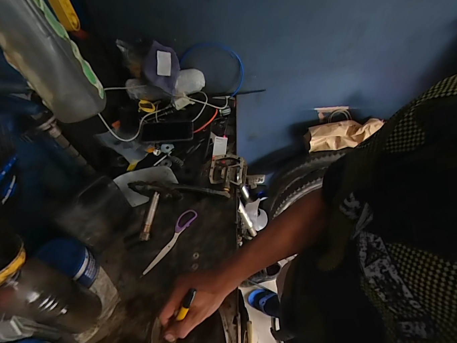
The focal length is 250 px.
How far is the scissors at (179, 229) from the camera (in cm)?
62.6
